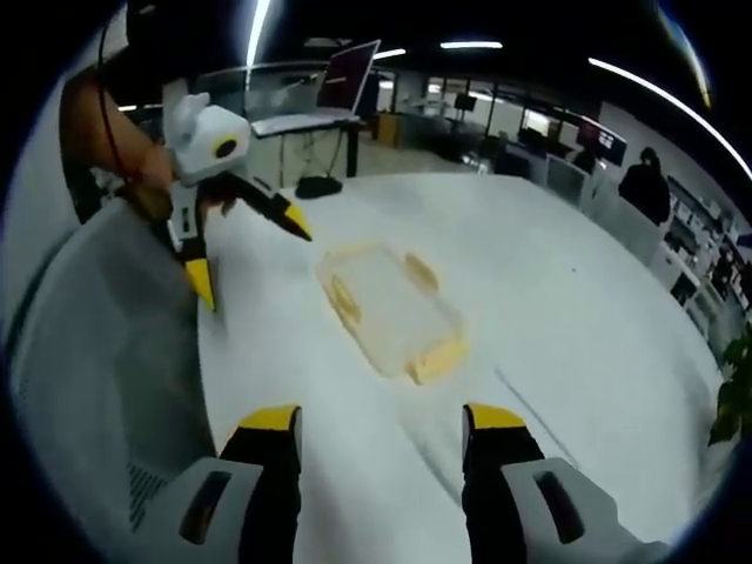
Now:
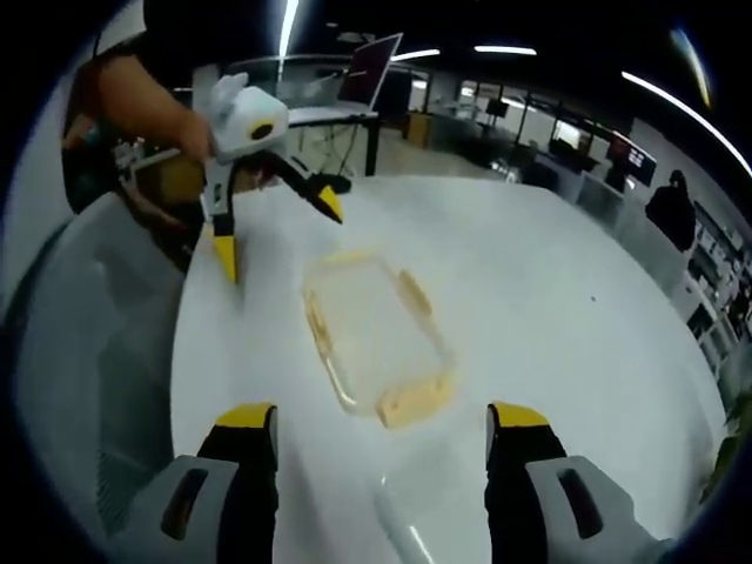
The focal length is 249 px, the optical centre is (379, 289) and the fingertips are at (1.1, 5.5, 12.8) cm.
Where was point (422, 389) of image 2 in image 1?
[443, 349]
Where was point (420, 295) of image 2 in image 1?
[427, 273]
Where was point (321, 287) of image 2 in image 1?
[337, 274]
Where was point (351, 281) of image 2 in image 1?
[363, 266]
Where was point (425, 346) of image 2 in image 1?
[437, 316]
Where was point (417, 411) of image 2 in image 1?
[441, 368]
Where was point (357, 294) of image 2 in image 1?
[371, 276]
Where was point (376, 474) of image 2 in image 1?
[415, 425]
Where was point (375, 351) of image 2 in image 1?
[396, 322]
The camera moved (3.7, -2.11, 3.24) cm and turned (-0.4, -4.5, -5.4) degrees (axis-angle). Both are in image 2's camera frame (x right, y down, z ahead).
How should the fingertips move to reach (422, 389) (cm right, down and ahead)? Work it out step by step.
Match in image 1: (443, 349)
Lens distortion: small
With the camera's turn undone = (443, 349) rotated by (0.4, 4.5, 5.4) degrees = (458, 355)
Parallax in x = 458 - 422 = 36 px
Pixels from centre = 458 - 379 = 79 px
Depth = (focal length * move right - pixels from centre * move ahead) / parallax = (249 * 3.7 - 79 * 3.24) / 36 = (921.3 - 255.96) / 36 = 665.34 / 36 = 18.5 cm
Right of the camera: about 3.4 cm
Down from the camera: about 8.0 cm
Offset = (right, down, depth) - fingertips = (3.4, 8.0, 18.5) - (1.1, 5.5, 12.8) = (2.3, 2.5, 5.7) cm
If I closed now, would that point be between the fingertips? no
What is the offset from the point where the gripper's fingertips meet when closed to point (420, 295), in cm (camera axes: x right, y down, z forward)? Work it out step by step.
Match in image 1: (427, 273)
Lens distortion: small
With the camera's turn undone = (427, 273) rotated by (0.4, 4.5, 5.4) degrees = (449, 277)
Parallax in x = 449 - 420 = 29 px
Pixels from centre = 449 - 379 = 70 px
Depth = (focal length * move right - pixels from centre * move ahead) / parallax = (249 * 3.7 - 70 * 3.24) / 29 = (921.3 - 226.8) / 29 = 694.5 / 29 = 23.9 cm
Right of the camera = (x - centre x) * depth / focal length = (420 - 379) * 23.9 / 249 = 3.9 cm
Down from the camera = (y - centre y) * depth / focal length = (295 - 289) * 23.9 / 249 = 0.6 cm
Offset = (right, down, depth) - fingertips = (3.9, 0.6, 23.9) - (1.1, 5.5, 12.8) = (2.8, -4.9, 11.1) cm
If I closed now, would that point be between the fingertips? no
